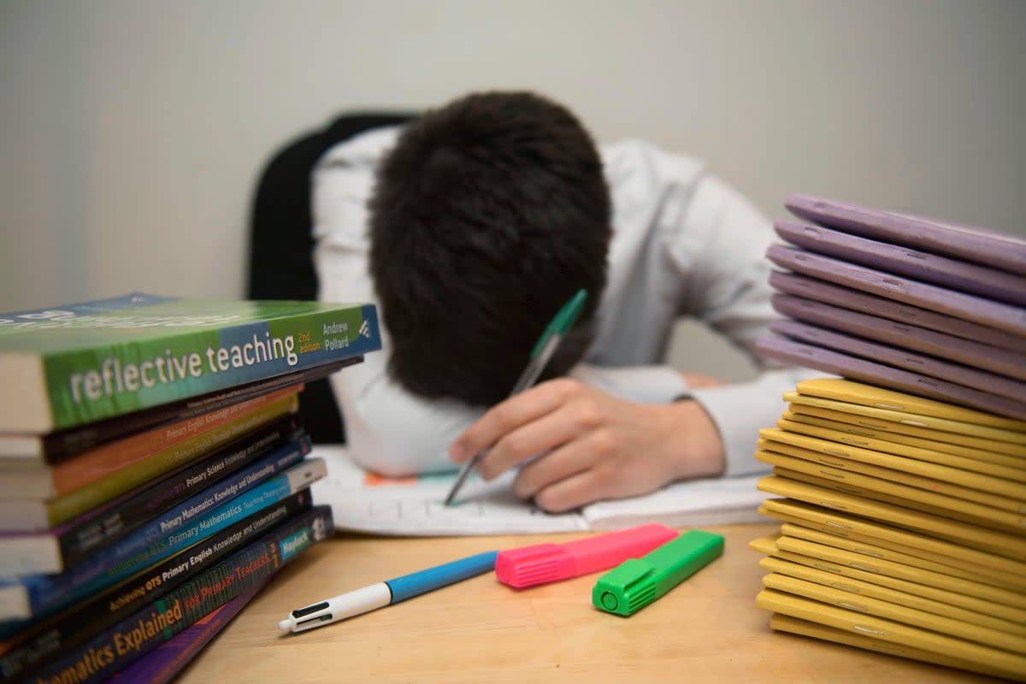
> Length of the straight line joining the pink highlighter located at (578,556) and the surface at (47,291)?
approx. 0.612 metres
> Please report the distance between the lens and the blue ballpoint pen located at (386,592).
approx. 0.509 metres
> Tell me the distance from the viewpoint to the surface at (331,207).
approx. 0.842 metres
> I want to know how far the blue ballpoint pen located at (386,592) is from the green pen located at (534,365).
approx. 0.193 metres
> i need the depth for the green pen located at (534,365)
approx. 0.649 metres
> From the green highlighter located at (655,572), how far is the surface at (269,348)?
approx. 0.220 metres
> Measure how far the surface at (905,237) and the surface at (331,207) are from each other.
approx. 0.504 metres
